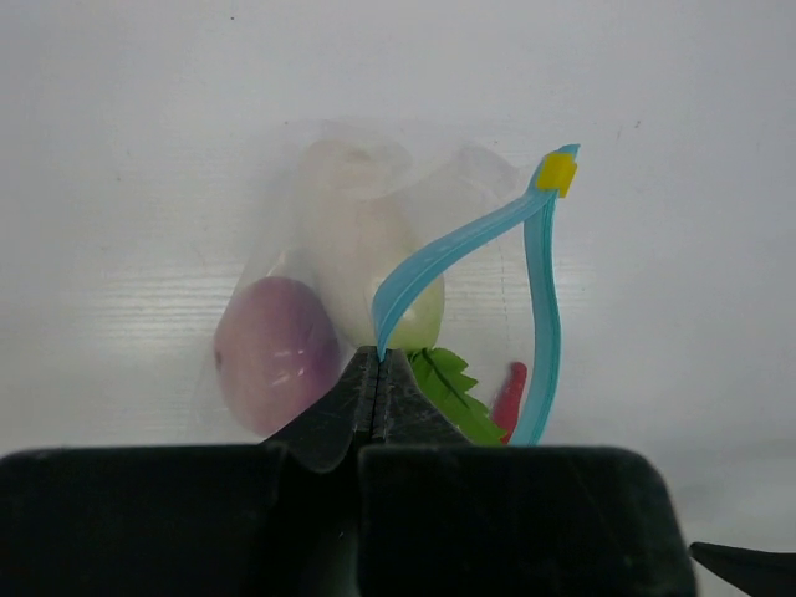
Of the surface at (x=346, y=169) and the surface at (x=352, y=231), the surface at (x=352, y=231) is higher.
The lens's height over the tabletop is thirty-two centimetres.
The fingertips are seventeen centimetres off the tabletop.
